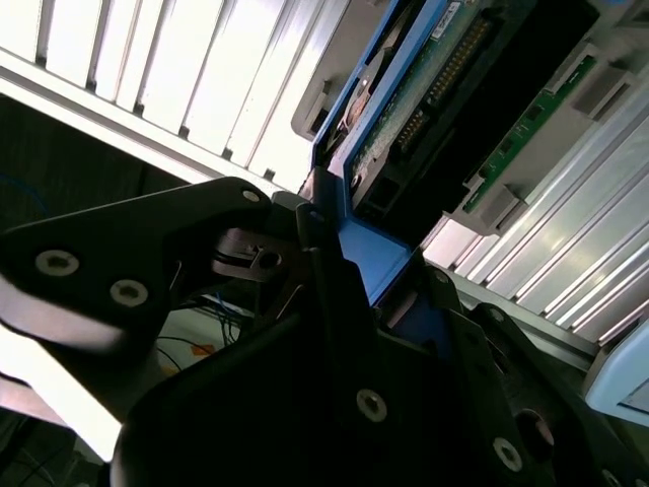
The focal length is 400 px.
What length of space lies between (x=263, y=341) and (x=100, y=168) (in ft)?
4.53

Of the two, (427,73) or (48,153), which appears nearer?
(427,73)

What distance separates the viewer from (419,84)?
11.6 centimetres

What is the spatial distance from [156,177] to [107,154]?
0.16m

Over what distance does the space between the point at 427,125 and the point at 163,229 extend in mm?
74

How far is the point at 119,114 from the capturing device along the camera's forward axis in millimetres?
333

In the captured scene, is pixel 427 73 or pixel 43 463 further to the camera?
pixel 43 463

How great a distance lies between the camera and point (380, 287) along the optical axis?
0.13 metres

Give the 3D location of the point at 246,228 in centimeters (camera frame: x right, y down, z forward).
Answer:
(-2.0, -0.3, 10.5)

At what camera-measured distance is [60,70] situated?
317 mm

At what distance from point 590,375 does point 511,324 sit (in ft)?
1.33

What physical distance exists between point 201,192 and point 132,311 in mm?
43

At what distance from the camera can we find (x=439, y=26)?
124 mm

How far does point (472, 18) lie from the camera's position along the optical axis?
100 millimetres

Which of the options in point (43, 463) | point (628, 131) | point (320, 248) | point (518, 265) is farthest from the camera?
point (43, 463)

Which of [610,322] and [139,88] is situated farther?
[610,322]

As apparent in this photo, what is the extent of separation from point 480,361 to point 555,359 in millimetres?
449

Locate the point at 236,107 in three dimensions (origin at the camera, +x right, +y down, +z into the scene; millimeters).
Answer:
(-70, -109, 325)

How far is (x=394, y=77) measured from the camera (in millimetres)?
139

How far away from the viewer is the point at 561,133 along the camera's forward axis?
0.32m

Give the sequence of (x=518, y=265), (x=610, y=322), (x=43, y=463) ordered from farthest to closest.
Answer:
(x=43, y=463) → (x=610, y=322) → (x=518, y=265)

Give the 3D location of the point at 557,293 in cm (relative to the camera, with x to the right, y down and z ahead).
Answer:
(23.8, 5.3, 40.5)

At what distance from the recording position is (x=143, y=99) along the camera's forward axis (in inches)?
12.87
